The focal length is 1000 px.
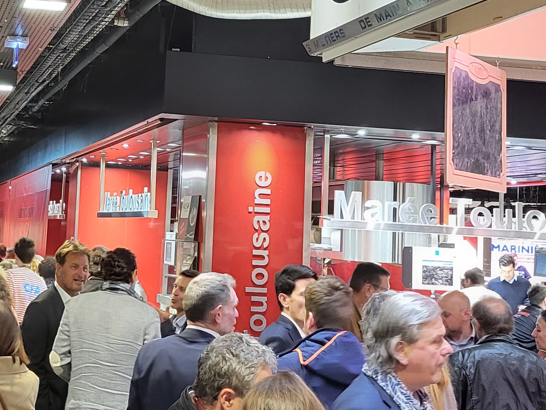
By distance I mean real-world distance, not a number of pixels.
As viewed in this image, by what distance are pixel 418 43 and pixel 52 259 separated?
370 cm

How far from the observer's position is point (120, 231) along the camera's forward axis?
15.6 m

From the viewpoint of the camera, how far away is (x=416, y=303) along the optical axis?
3.27 m

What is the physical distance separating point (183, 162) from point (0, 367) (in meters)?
7.58

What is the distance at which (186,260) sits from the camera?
36.0 ft

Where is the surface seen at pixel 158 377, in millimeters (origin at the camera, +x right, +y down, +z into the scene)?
(-481, 718, 4221)

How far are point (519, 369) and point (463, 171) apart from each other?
8.73 ft

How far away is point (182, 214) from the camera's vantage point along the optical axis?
1110cm

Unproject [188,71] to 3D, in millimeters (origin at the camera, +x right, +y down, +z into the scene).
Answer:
(-829, -1320, 9824)

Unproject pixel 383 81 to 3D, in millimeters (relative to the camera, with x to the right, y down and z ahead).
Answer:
(1104, -1263, 10422)

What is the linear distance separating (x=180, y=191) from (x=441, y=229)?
3.46 m

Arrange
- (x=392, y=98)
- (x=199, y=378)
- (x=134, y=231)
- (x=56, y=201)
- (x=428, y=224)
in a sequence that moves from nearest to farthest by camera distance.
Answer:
(x=199, y=378) → (x=428, y=224) → (x=392, y=98) → (x=134, y=231) → (x=56, y=201)

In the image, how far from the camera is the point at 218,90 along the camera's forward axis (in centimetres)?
993

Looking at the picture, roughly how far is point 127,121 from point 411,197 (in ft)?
10.9

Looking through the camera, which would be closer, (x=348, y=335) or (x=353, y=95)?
(x=348, y=335)

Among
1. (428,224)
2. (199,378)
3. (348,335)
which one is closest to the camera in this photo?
(199,378)

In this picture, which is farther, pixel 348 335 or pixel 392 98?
pixel 392 98

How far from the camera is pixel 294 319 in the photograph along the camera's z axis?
5.51m

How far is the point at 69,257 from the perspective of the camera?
19.4 ft

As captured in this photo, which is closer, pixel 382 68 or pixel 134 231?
pixel 382 68

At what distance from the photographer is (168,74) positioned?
9753 millimetres

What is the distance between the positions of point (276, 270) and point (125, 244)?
17.5 ft

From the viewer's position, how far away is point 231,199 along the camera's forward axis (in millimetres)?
10199
